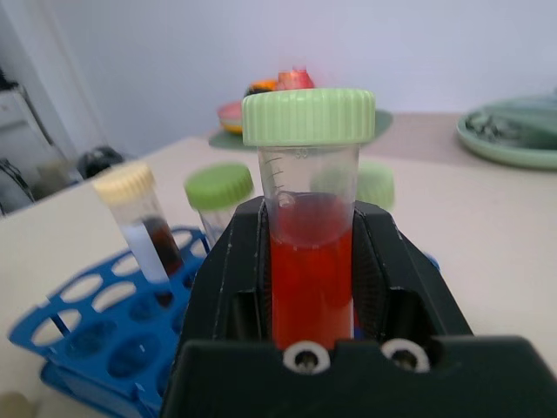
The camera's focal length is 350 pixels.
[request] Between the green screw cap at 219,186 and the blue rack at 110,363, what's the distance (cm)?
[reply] About 10.3 centimetres.
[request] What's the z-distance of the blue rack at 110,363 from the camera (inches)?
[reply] About 6.6 inches.
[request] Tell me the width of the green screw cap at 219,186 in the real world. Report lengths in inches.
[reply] Approximately 1.3 inches.
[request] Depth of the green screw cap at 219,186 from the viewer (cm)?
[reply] Maybe 16.1 centimetres.
